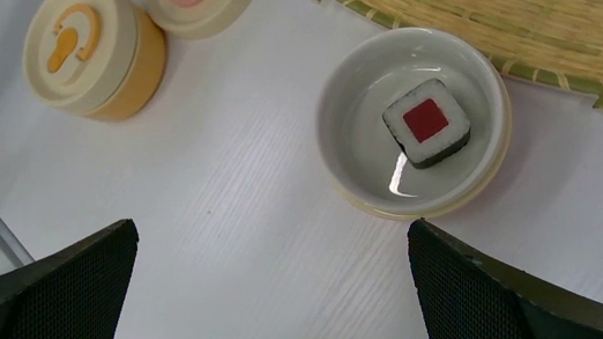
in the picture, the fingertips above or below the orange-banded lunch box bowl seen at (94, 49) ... Below
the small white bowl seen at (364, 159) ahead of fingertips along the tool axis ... 12.1 centimetres
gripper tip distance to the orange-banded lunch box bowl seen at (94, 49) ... 29.3 centimetres
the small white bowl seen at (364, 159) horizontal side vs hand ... Right
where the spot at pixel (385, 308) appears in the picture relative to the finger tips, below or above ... Below
